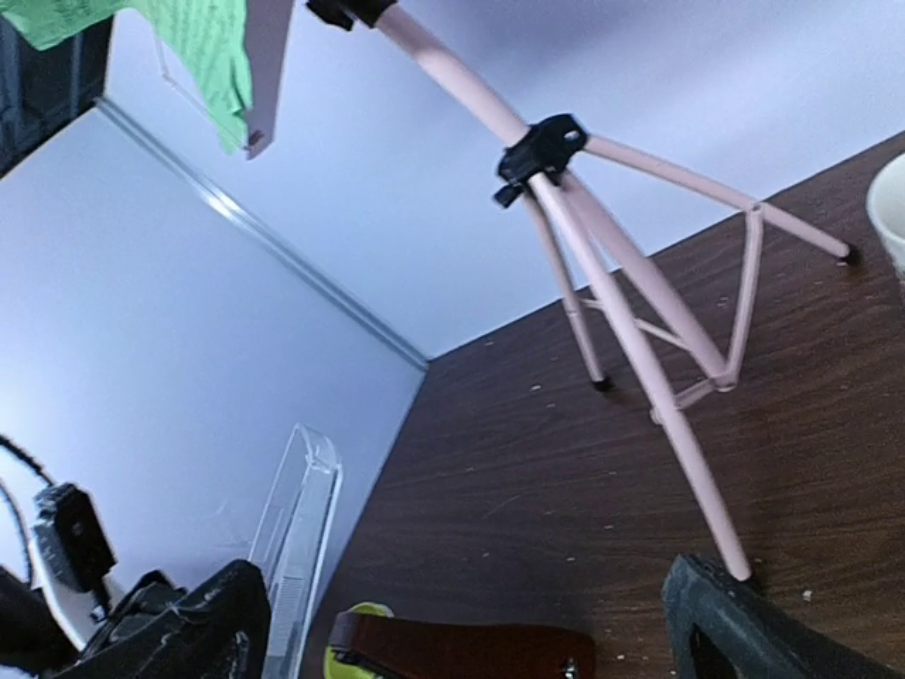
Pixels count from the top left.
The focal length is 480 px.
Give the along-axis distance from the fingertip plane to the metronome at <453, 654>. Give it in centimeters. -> around 9.7 centimeters
